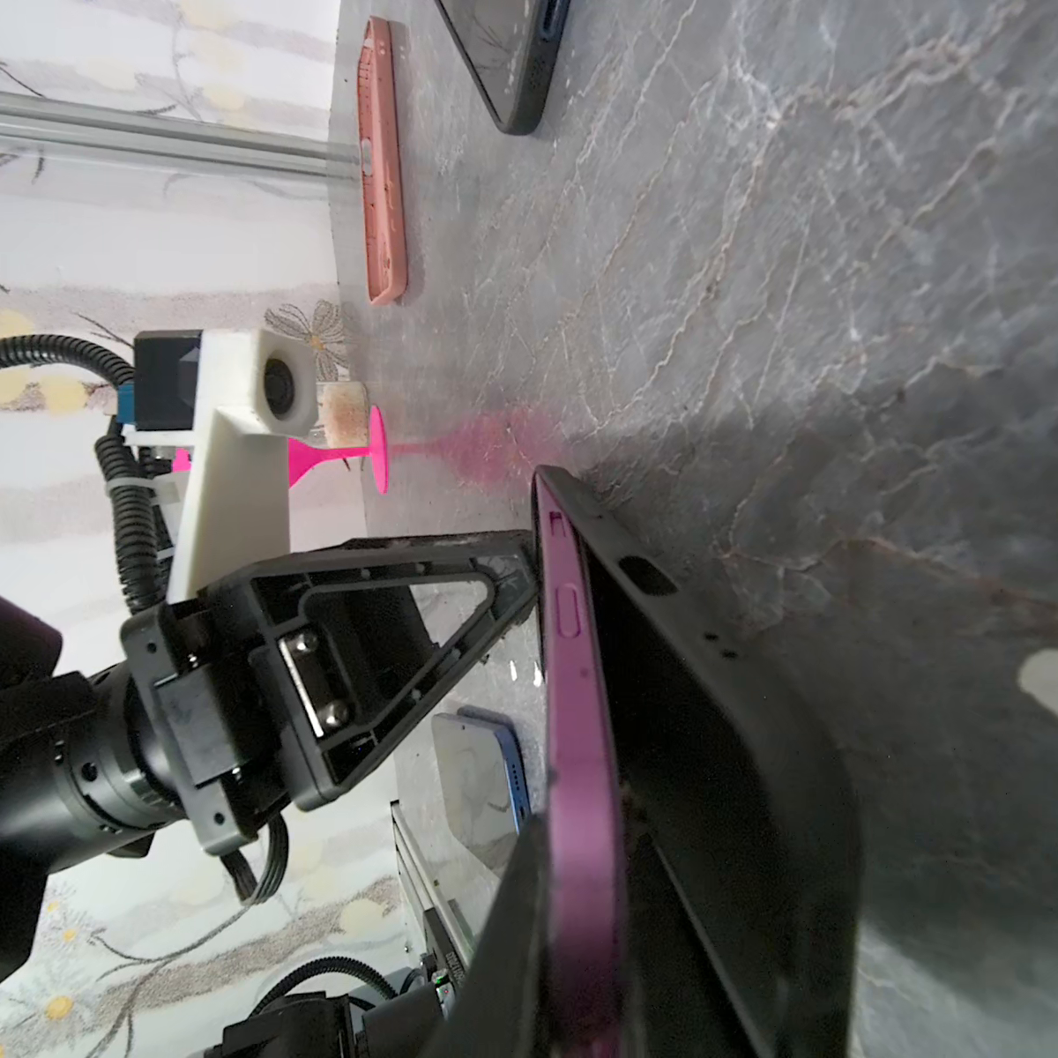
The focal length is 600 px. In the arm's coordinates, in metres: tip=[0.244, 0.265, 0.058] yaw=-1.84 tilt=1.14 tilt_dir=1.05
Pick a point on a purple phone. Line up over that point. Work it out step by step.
Purple phone: pixel (583, 806)
Spot straight below the gripper: (810, 757)
Gap right in the image ≈ 0.020 m, ignoring height (the point only appears left of the landing spot because of the viewpoint)
Gap up in the image ≈ 0.025 m, ignoring height (the point only appears below the landing spot because of the viewpoint)
Image right, in the arm's axes = (cos(yaw), sin(yaw)) = (cos(-1.84), sin(-1.84)) = (-0.266, -0.964)
Image up, in the arm's axes = (-sin(yaw), cos(yaw)) = (0.964, -0.266)
Move = gap right * image right + gap up * image up = 0.020 * (-0.266, -0.964) + 0.025 * (0.964, -0.266) = (0.019, -0.026) m
Goal = tip + move = (0.244, 0.265) + (0.019, -0.026) = (0.263, 0.239) m
Distance to move = sqrt(0.019^2 + (-0.026)^2) = 0.032 m
Lined up already (within 0.02 m)? 0.032 >= 0.02, so no
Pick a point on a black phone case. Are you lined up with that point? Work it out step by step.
Black phone case: pixel (541, 49)
Spot straight below the gripper: (810, 757)
Gap right in the image ≈ -0.112 m
Gap up in the image ≈ 0.152 m
Image right, in the arm's axes = (cos(yaw), sin(yaw)) = (cos(-1.84), sin(-1.84)) = (-0.266, -0.964)
Image up, in the arm's axes = (-sin(yaw), cos(yaw)) = (0.964, -0.266)
Move = gap right * image right + gap up * image up = -0.112 * (-0.266, -0.964) + 0.152 * (0.964, -0.266) = (0.176, 0.068) m
Goal = tip + move = (0.244, 0.265) + (0.176, 0.068) = (0.420, 0.333) m
Distance to move = sqrt(0.176^2 + 0.068^2) = 0.189 m
Lined up (within 0.02 m)? 0.189 >= 0.02, so no
